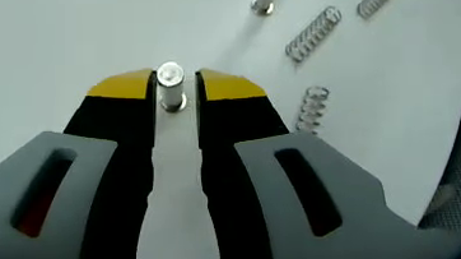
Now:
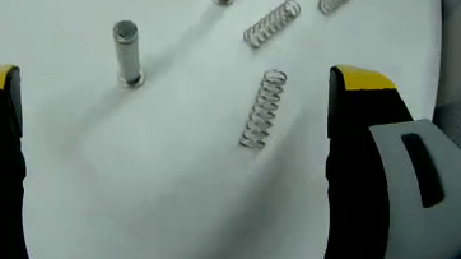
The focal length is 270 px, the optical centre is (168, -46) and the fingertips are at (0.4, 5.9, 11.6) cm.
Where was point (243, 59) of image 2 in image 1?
[286, 74]
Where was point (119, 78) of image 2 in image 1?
[161, 104]
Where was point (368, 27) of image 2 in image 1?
[406, 30]
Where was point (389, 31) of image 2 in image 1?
[425, 33]
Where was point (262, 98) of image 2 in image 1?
[305, 117]
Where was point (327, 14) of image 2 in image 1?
[367, 18]
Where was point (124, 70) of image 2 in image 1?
[166, 97]
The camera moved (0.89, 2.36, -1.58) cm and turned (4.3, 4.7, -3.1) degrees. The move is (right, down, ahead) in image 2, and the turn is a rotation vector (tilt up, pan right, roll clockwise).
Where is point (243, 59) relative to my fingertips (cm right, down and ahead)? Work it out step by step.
Match in image 1: (286, 74)
Lens distortion: too large to triangulate
Depth by eye ≈ 17.1 cm
Right of the camera ≈ 5.2 cm
Down from the camera ≈ 7.2 cm
Offset = (right, down, depth) - fingertips = (5.2, 7.2, 17.1) - (0.4, 5.9, 11.6) = (4.8, 1.3, 5.5) cm
Between the fingers? no
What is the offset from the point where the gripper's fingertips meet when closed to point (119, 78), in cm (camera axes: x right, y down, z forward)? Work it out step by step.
Match in image 1: (161, 104)
Lens distortion: too large to triangulate
Depth by eye ≈ 15.5 cm
Right of the camera ≈ -3.1 cm
Down from the camera ≈ 7.8 cm
Offset = (right, down, depth) - fingertips = (-3.1, 7.8, 15.5) - (0.4, 5.9, 11.6) = (-3.5, 1.9, 3.9) cm
Between the fingers? no
